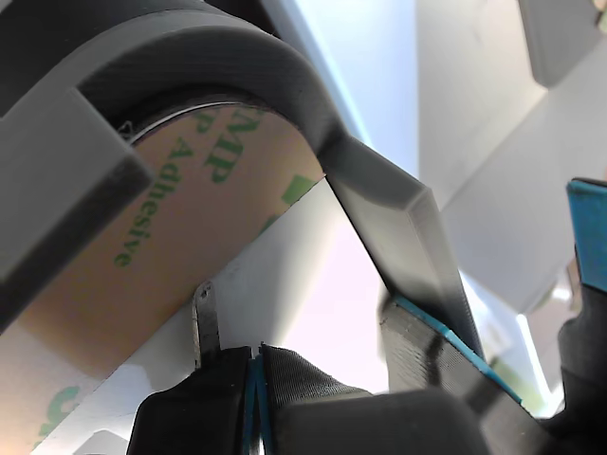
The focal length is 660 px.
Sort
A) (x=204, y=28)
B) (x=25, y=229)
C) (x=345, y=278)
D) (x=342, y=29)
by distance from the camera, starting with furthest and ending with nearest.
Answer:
(x=342, y=29)
(x=345, y=278)
(x=204, y=28)
(x=25, y=229)

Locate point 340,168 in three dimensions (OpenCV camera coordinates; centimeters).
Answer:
(0.5, -1.4, 12.0)

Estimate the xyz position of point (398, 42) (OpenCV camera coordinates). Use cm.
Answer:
(3.5, -8.3, 25.8)

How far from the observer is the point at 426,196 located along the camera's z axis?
0.11 meters

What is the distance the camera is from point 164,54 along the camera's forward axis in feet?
0.29

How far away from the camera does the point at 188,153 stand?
0.308ft

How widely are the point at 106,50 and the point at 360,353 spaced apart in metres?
0.10

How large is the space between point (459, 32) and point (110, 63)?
0.739ft

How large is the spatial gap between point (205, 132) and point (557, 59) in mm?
300

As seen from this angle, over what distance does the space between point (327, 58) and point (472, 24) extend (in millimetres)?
84

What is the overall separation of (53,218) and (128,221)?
24 mm

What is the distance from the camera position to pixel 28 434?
103 millimetres

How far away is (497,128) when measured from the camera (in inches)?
13.25

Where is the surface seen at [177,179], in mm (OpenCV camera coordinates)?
(-20, -9, 95)

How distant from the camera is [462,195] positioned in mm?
345

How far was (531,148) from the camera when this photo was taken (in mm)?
340

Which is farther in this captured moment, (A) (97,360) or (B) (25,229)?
(A) (97,360)

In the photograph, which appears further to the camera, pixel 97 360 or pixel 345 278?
pixel 345 278

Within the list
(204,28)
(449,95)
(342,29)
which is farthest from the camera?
(449,95)

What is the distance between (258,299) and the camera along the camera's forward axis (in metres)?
0.12

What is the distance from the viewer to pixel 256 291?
0.12 meters

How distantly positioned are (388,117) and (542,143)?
0.11 meters

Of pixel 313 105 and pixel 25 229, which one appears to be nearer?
pixel 25 229
